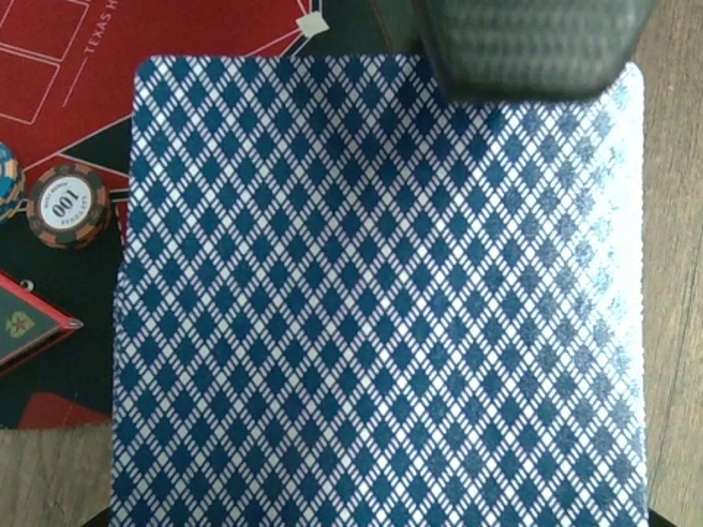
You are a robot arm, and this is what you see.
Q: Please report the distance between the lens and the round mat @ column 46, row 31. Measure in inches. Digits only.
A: 12.5
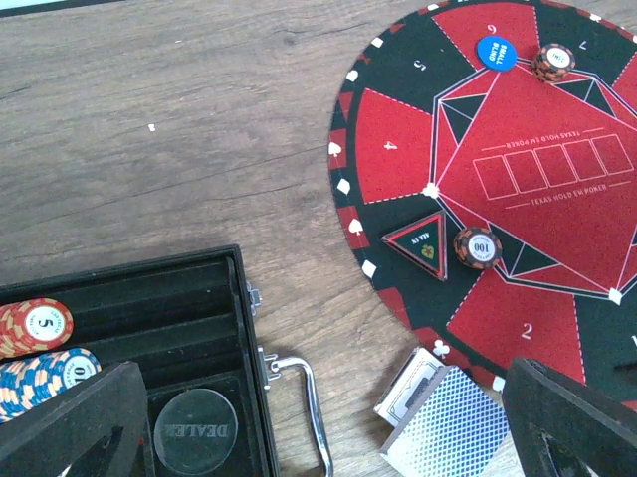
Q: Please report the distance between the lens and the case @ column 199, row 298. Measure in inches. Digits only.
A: 12.9
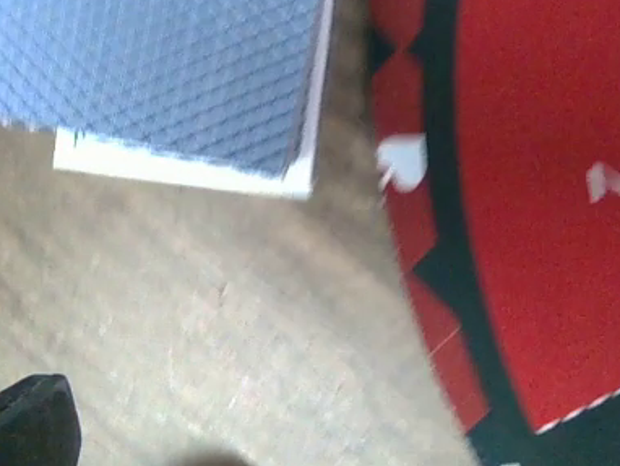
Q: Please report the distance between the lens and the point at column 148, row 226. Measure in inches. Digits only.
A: 7.0
